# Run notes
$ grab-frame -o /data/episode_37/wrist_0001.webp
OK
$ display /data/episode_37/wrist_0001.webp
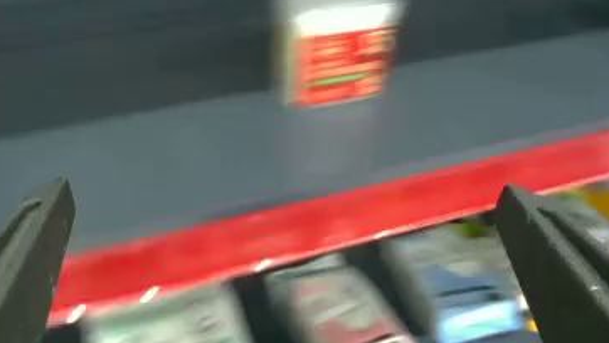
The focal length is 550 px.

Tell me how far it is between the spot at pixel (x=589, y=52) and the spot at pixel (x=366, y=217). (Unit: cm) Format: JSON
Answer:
{"value_cm": 31.2}
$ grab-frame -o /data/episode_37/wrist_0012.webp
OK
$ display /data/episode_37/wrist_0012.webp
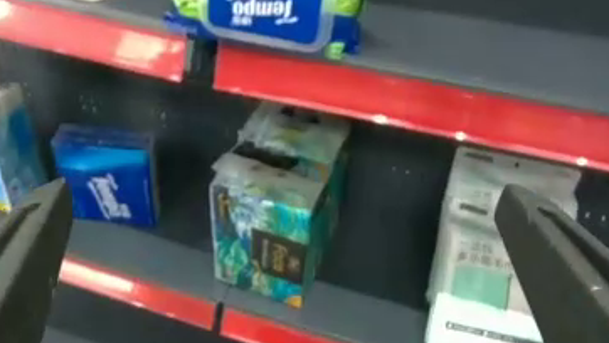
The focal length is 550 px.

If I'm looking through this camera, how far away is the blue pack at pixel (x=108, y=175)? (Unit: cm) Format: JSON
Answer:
{"value_cm": 83.4}
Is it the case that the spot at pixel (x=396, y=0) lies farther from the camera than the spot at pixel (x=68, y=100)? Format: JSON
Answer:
{"value": false}
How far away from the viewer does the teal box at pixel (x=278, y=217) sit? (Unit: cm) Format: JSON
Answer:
{"value_cm": 68.1}
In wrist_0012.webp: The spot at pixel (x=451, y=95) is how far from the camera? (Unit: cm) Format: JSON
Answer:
{"value_cm": 48.1}
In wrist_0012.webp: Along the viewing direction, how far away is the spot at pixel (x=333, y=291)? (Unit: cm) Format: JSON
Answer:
{"value_cm": 81.7}
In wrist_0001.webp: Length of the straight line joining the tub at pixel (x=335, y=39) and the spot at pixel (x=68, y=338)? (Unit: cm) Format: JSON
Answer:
{"value_cm": 56.7}
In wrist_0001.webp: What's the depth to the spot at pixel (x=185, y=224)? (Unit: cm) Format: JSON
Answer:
{"value_cm": 36.7}
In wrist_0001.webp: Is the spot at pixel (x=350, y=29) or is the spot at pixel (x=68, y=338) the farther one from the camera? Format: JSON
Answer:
{"value": "spot at pixel (x=68, y=338)"}
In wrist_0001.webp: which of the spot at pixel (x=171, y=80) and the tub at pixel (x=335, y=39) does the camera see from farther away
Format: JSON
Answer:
{"value": "spot at pixel (x=171, y=80)"}
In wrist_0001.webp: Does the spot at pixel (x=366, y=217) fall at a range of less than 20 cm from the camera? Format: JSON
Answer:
{"value": false}
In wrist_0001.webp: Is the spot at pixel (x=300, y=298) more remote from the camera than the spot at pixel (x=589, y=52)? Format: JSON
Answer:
{"value": true}
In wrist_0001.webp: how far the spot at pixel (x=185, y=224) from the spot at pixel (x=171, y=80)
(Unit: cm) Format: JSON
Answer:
{"value_cm": 20.6}
